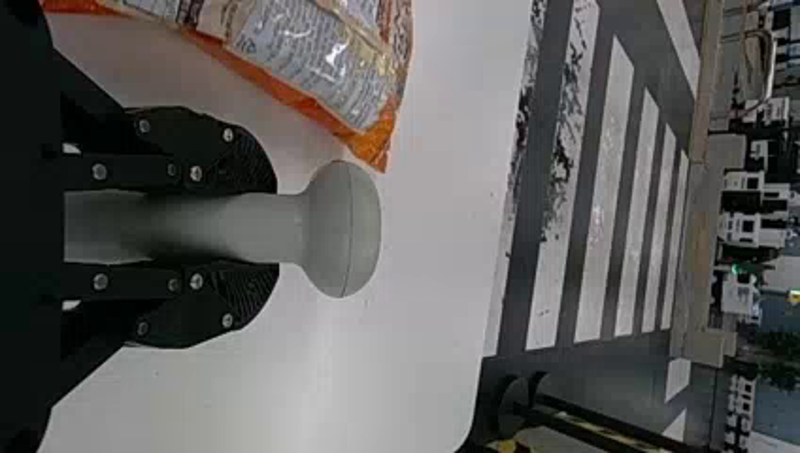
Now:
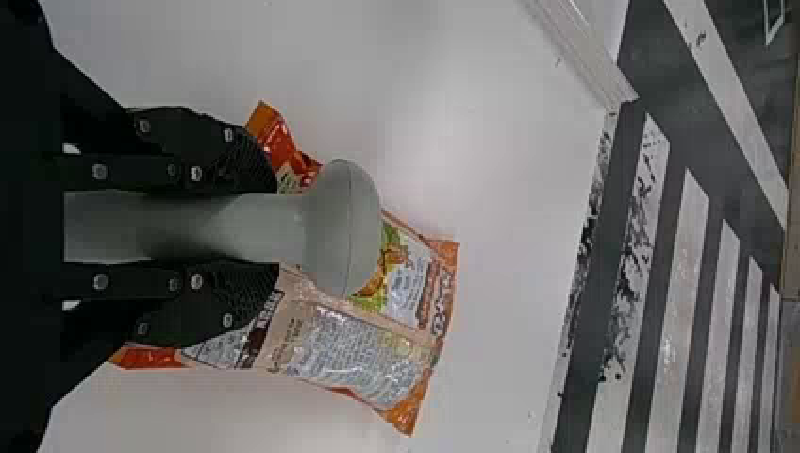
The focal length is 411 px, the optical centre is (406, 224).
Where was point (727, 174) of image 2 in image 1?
[650, 43]
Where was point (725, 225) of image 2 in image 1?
[647, 94]
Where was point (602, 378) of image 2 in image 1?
[544, 238]
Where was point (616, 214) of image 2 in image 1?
[550, 81]
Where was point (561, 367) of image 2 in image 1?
[507, 230]
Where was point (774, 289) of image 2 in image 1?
[684, 153]
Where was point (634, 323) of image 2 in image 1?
[570, 188]
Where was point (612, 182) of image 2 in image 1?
[546, 47]
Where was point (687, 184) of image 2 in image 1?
[615, 51]
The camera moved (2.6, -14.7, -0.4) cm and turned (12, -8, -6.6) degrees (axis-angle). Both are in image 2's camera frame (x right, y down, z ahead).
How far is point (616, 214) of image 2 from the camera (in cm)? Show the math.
In image 1: (550, 81)
Lens distortion: small
With the camera's turn undone = (550, 81) rotated by (-12, 8, 6.6) degrees = (621, 187)
Disparity in y = 187 - 214 = -27 px
Pixels from centre = 187 - 224 = -37 px
Depth = (focal length * move down - pixels from centre * move ahead) / disparity = (411 * (-14.7) - (-37) * (-0.4)) / (-27) = (-6041.7 - 14.8) / (-27) = -6056.5 / (-27) = 224.3 cm
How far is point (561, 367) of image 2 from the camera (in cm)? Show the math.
In image 1: (507, 230)
Lens distortion: small
With the camera's turn undone = (507, 230) rotated by (-12, 8, 6.6) degrees = (568, 336)
Disparity in y = 336 - 367 = -31 px
Pixels from centre = 336 - 224 = 112 px
Depth = (focal length * move down - pixels from centre * move ahead) / disparity = (411 * (-14.7) - 112 * (-0.4)) / (-31) = (-6041.7 - (-44.8)) / (-31) = -5996.9 / (-31) = 193.4 cm
